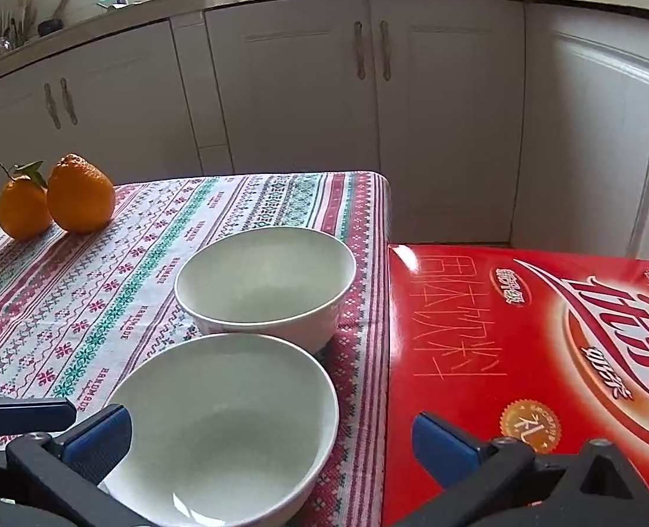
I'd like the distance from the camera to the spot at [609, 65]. 55.3 centimetres.
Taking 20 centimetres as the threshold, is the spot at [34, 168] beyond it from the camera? Yes.
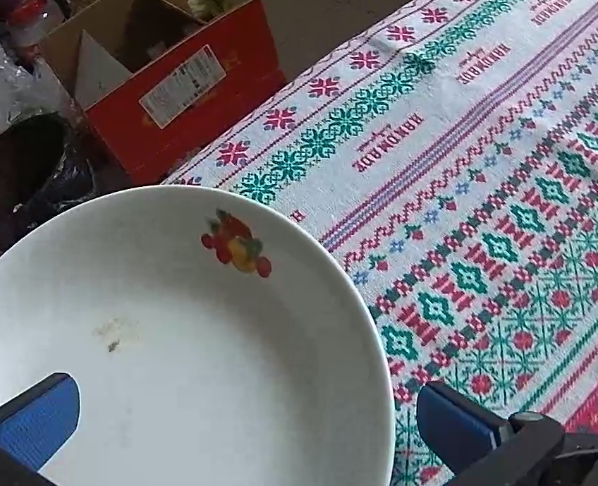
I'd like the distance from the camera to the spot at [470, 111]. 22.6 centimetres.
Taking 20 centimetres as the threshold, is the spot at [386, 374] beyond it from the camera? No.
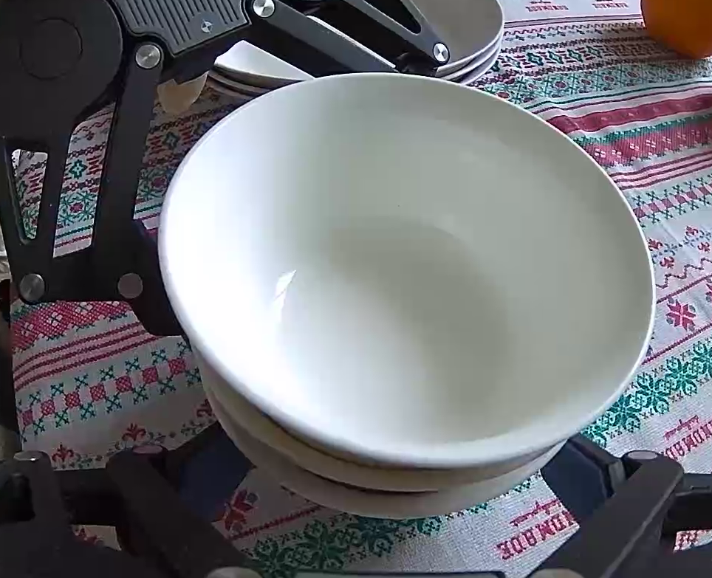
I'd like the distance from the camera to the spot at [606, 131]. 28.5 centimetres.
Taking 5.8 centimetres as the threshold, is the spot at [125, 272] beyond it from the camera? Yes.
